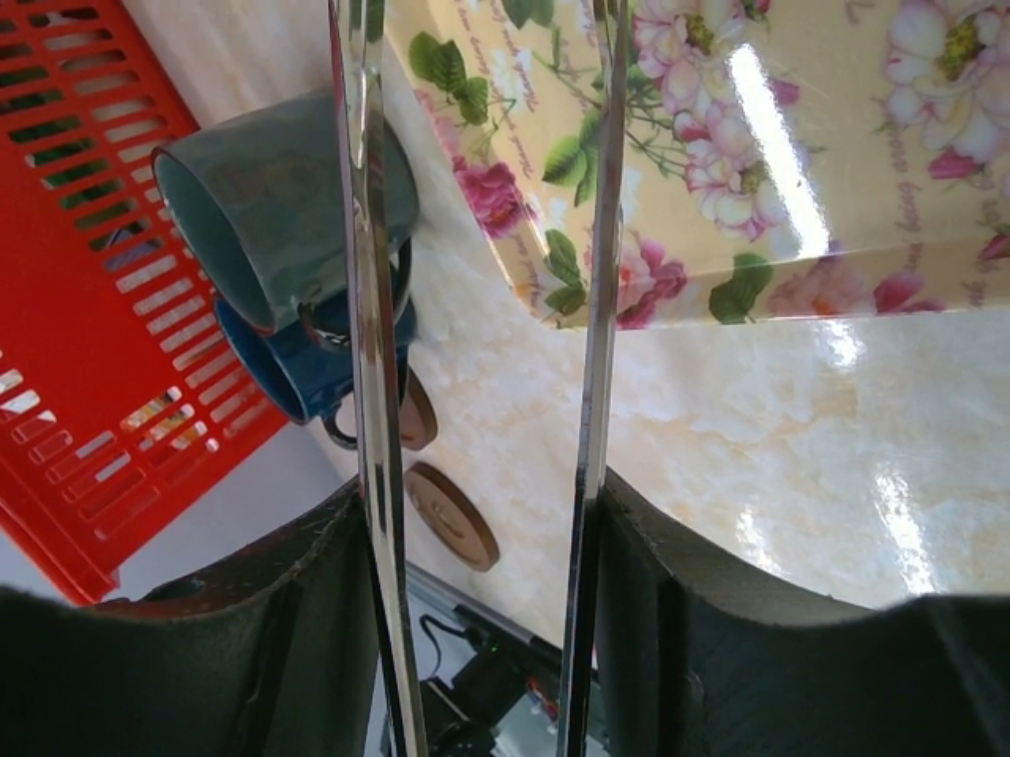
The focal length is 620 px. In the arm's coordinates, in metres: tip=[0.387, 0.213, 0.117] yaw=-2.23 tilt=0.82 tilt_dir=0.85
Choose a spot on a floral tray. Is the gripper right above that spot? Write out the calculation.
Floral tray: at (818, 145)
Going straight down, the gripper lands at: (692, 311)
Offset right in the picture ≈ 0.013 m
Offset up in the picture ≈ 0.055 m
Picture right, in the arm's axes = (cos(yaw), sin(yaw)) = (cos(-2.23), sin(-2.23)) = (-0.612, -0.790)
Picture up, in the arm's axes = (-sin(yaw), cos(yaw)) = (0.790, -0.612)
Move = offset right × picture right + offset up × picture up = 0.013 × (-0.612, -0.790) + 0.055 × (0.790, -0.612) = (0.035, -0.044) m
Target = tip + move = (0.387, 0.213) + (0.035, -0.044) = (0.422, 0.169) m
Distance to move = √(0.035² + (-0.044)²) = 0.056 m
Lined up (within 0.02 m)? 0.056 ≥ 0.02, so no
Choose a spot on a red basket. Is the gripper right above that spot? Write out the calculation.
Red basket: at (131, 406)
Going straight down, the gripper lands at: (692, 311)
Offset right in the picture ≈ -0.297 m
Offset up in the picture ≈ -0.192 m
Picture right, in the arm's axes = (cos(yaw), sin(yaw)) = (cos(-2.23), sin(-2.23)) = (-0.612, -0.790)
Picture up, in the arm's axes = (-sin(yaw), cos(yaw)) = (0.790, -0.612)
Move = offset right × picture right + offset up × picture up = -0.297 × (-0.612, -0.790) + (-0.192) × (0.790, -0.612) = (0.030, 0.352) m
Target = tip + move = (0.387, 0.213) + (0.030, 0.352) = (0.417, 0.565) m
Distance to move = √(0.030² + 0.352²) = 0.353 m
Lined up (within 0.02 m)? 0.353 ≥ 0.02, so no
